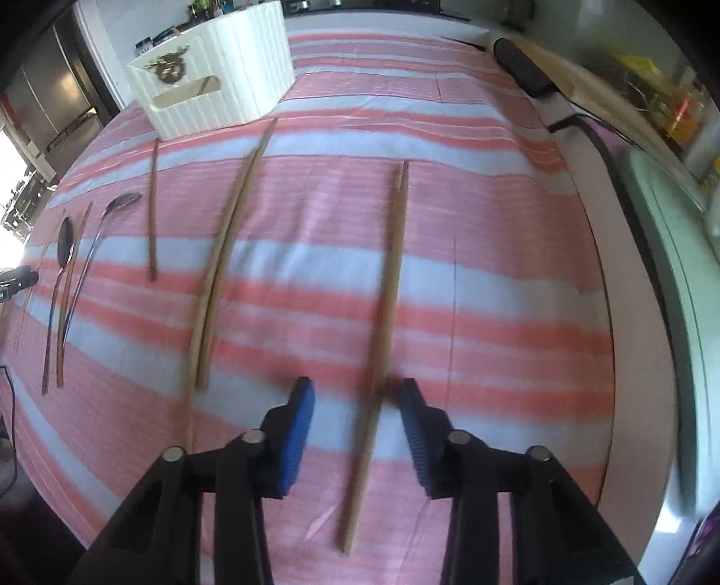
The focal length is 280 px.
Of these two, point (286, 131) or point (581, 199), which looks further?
point (286, 131)

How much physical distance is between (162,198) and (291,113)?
0.478 feet

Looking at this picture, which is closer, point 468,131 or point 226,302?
point 226,302

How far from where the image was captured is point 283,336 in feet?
0.451

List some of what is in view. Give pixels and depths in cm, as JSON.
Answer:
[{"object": "long pale wooden chopstick", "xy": [387, 314], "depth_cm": 13.9}, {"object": "red-and-white striped cloth", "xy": [495, 269], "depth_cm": 14.3}]

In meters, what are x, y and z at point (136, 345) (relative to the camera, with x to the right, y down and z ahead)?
(-0.143, 0.023, 0.138)

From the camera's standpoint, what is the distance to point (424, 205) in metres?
0.162

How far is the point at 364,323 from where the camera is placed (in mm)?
138

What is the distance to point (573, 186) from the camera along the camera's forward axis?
0.155 m

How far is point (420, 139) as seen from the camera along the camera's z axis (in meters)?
0.186

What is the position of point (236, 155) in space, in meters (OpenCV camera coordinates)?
(-0.103, -0.134, 0.195)

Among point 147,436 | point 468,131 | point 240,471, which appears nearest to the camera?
point 240,471

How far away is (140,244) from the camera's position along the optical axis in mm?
168

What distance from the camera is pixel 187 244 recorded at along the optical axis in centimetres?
16.4

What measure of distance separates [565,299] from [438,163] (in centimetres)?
12.7

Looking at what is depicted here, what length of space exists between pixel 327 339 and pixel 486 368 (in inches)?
3.19

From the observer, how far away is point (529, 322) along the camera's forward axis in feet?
0.425
